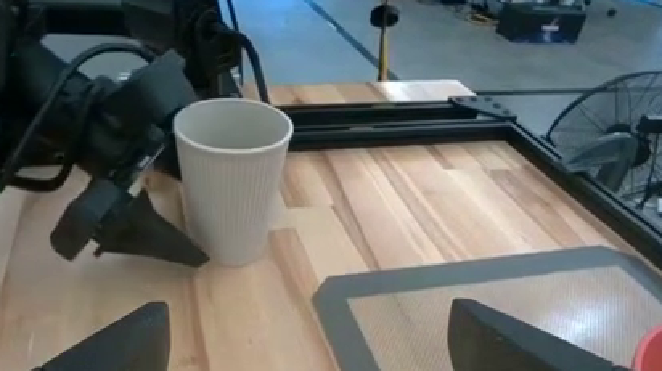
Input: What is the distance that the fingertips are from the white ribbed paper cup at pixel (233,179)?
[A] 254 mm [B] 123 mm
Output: A
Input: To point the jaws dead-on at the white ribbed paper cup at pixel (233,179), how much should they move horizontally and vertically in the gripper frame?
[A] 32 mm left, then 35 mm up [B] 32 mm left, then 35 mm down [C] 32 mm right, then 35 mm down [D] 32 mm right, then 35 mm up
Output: B
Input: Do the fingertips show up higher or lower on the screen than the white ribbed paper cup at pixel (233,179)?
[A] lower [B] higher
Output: A
